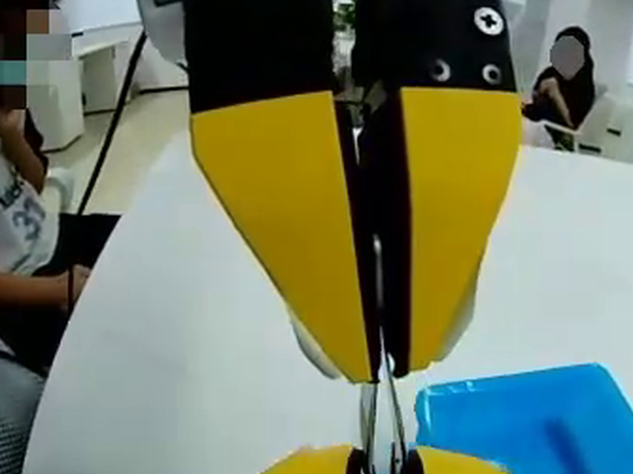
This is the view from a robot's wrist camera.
Q: depth from camera for the point at <121, 44>
Use cm.
A: 338.0 cm
Q: In this picture, how far from the camera is the point at <420, 310>, in cm?
A: 6.1 cm
Q: What's the 3D distance the point at <267, 442> to the point at <121, 44>, in cm?
A: 429.1 cm
